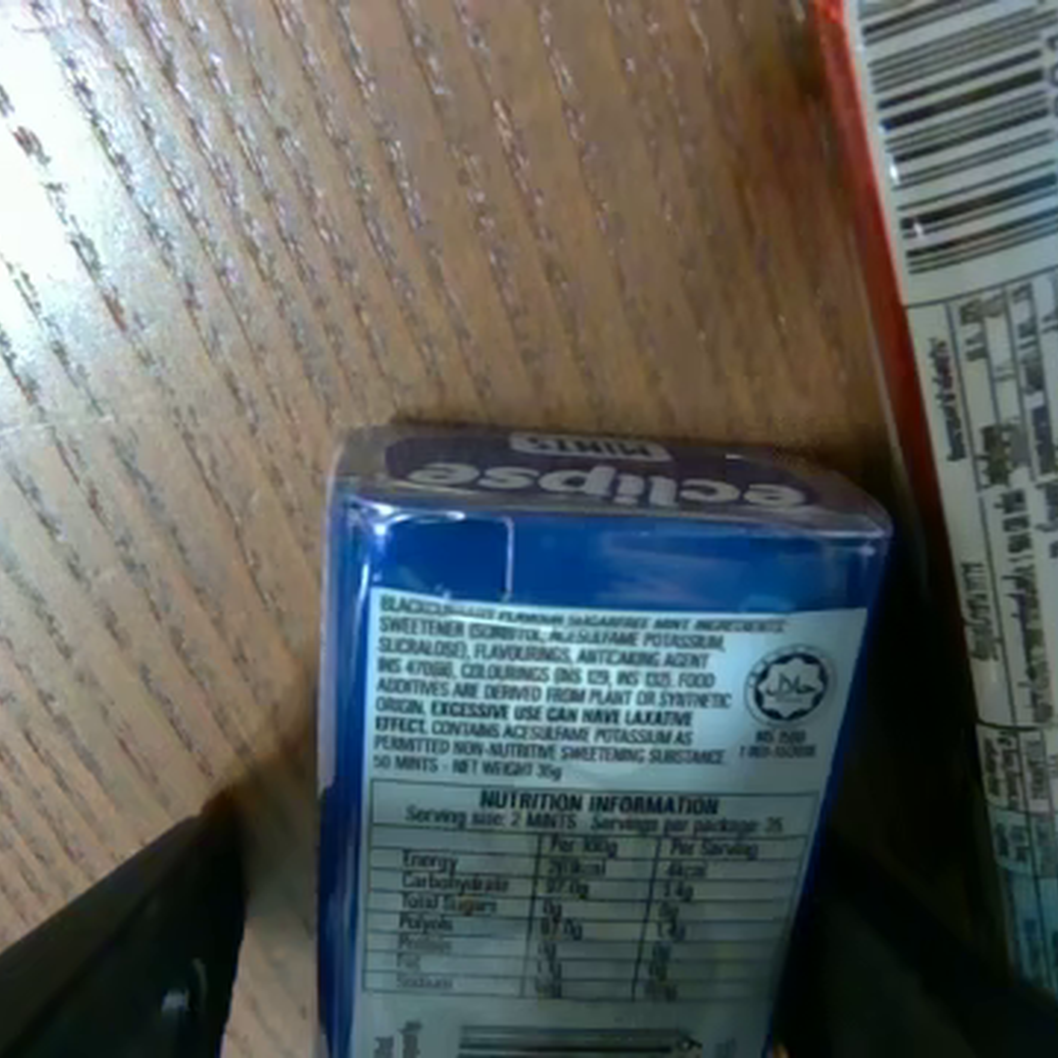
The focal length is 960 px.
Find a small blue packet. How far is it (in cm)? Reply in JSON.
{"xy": [603, 589], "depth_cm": 6.4}
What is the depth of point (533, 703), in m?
0.067
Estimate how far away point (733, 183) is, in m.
0.077
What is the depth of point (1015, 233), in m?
0.061
